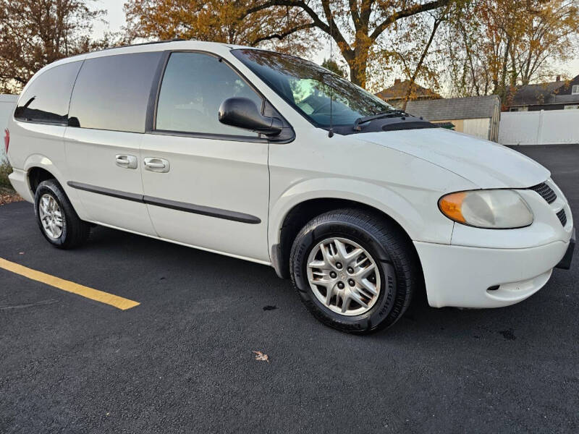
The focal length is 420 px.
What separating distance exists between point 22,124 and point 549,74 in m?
43.2

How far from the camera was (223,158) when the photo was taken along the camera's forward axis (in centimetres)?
280

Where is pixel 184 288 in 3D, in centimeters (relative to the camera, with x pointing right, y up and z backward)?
(-83, -56, -335)

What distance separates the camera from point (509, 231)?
2152 millimetres

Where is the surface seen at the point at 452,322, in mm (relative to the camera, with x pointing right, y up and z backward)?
(1048, -676, -2725)

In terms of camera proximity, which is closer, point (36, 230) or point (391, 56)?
point (36, 230)

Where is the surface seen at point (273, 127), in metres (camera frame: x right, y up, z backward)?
(-0.10, 0.54, -2.59)

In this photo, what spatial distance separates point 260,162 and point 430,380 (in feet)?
5.13

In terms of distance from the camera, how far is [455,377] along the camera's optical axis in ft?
7.11

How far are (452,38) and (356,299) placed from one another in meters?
12.0

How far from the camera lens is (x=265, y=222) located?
2746 millimetres

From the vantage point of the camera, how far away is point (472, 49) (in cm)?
1221

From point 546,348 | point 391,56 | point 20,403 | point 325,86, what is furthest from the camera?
point 391,56

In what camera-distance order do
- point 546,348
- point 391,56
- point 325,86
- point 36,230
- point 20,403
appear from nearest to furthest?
1. point 20,403
2. point 546,348
3. point 325,86
4. point 36,230
5. point 391,56

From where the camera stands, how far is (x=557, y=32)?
30312 mm

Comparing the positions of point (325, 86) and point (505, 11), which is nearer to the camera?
point (325, 86)

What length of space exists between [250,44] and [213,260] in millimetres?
14769

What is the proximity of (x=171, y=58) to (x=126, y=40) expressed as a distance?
20105mm

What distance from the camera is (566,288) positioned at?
3.14 m

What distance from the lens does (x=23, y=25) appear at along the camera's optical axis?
1798 cm

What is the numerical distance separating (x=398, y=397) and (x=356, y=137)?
4.60ft

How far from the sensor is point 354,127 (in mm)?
2633
